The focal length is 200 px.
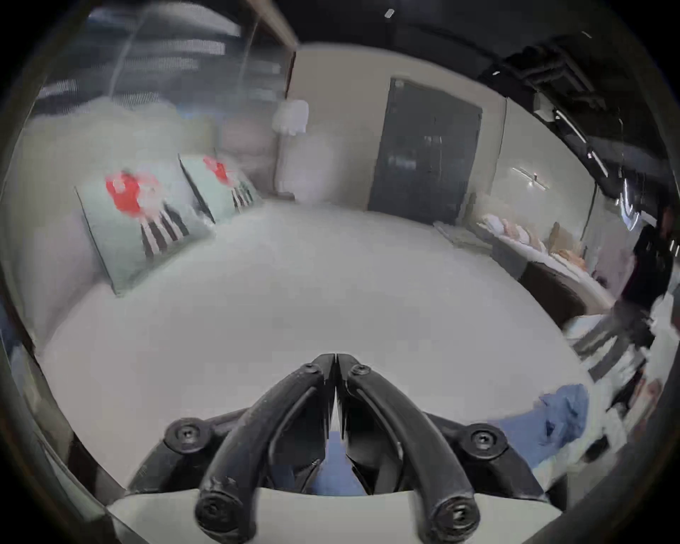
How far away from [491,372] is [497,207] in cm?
312.1

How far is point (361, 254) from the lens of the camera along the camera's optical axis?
679 mm

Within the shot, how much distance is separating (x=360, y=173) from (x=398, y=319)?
2.578 m

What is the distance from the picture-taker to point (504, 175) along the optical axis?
2.260 metres

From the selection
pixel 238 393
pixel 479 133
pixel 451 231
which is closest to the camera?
pixel 238 393

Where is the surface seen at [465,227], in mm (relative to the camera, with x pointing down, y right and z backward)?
(-673, 1904, -2643)

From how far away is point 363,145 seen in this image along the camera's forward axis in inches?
92.75

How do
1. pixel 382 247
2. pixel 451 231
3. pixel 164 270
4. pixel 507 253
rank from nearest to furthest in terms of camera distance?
pixel 164 270, pixel 382 247, pixel 451 231, pixel 507 253

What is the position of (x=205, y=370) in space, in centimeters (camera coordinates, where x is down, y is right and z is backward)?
(15.1, -20.5, -23.8)

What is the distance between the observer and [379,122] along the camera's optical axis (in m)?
2.179

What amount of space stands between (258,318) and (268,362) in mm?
102

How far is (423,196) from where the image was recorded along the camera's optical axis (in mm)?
2634

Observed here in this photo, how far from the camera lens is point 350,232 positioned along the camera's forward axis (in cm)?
87.1

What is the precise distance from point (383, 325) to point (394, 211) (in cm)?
267.5

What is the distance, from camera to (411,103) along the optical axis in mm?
1993

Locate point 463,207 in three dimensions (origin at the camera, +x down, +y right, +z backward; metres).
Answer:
(-0.994, 1.903, -2.636)

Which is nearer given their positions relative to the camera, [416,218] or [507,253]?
[507,253]

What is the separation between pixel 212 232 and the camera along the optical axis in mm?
637

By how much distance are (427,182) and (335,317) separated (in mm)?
2823

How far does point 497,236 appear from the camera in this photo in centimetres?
197.0

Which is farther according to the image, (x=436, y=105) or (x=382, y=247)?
(x=436, y=105)

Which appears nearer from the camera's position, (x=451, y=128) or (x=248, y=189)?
(x=248, y=189)

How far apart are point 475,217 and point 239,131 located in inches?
122.95
